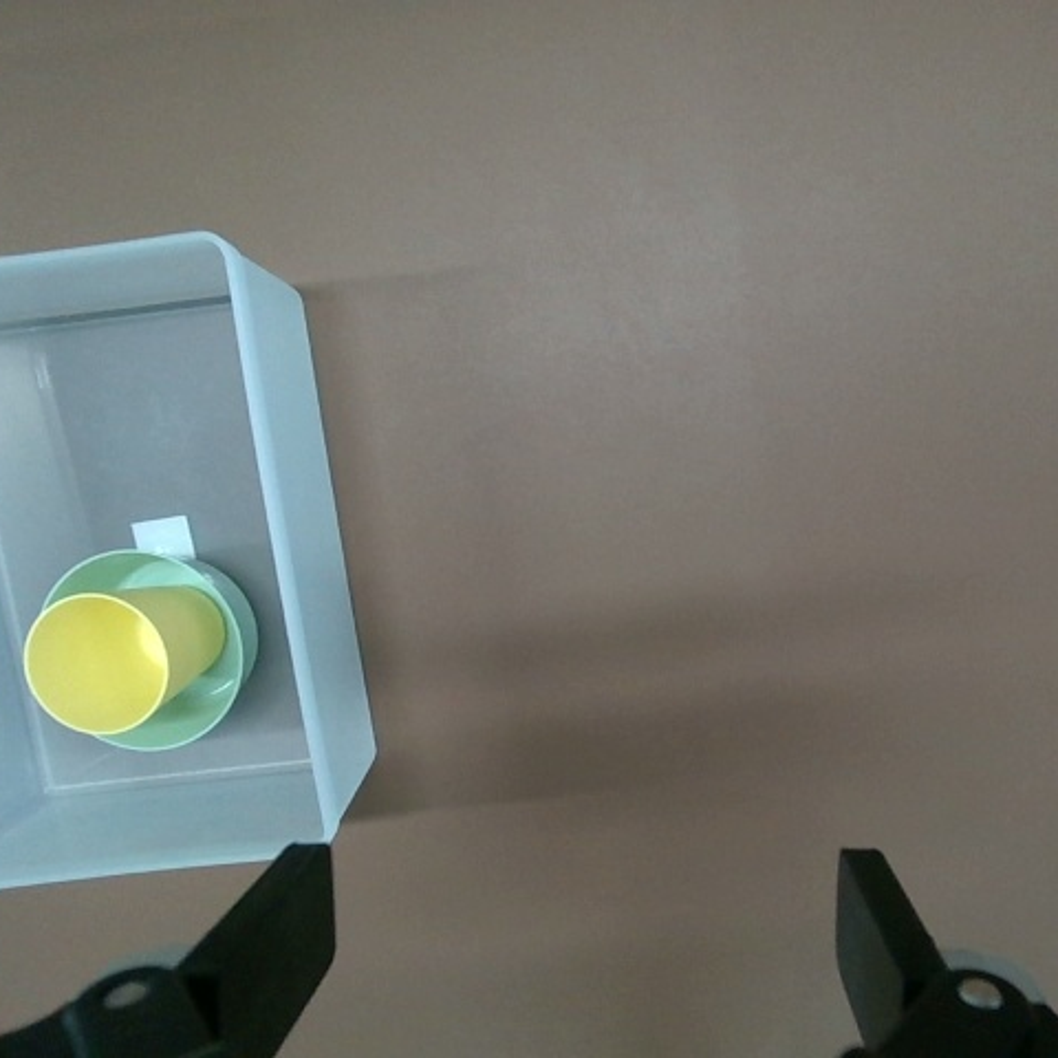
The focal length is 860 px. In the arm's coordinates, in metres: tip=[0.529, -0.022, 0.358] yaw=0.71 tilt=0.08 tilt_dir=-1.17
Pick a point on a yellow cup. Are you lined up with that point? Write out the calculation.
Yellow cup: pixel (111, 655)
Going straight down, the gripper lands at: (641, 543)
Error right in the picture ≈ -0.282 m
Error up in the picture ≈ -0.043 m
Picture right, in the arm's axes = (cos(yaw), sin(yaw)) = (cos(0.71), sin(0.71)) = (0.758, 0.652)
Picture up, in the arm's axes = (-sin(yaw), cos(yaw)) = (-0.652, 0.758)
Move = error right × picture right + error up × picture up = -0.282 × (0.758, 0.652) + (-0.043) × (-0.652, 0.758) = (-0.186, -0.216) m
New position = tip + move = (0.529, -0.022) + (-0.186, -0.216) = (0.343, -0.238) m
Length of the move = √((-0.186)² + (-0.216)²) = 0.285 m
Lined up (within 0.02 m)? 0.285 ≥ 0.02, so no
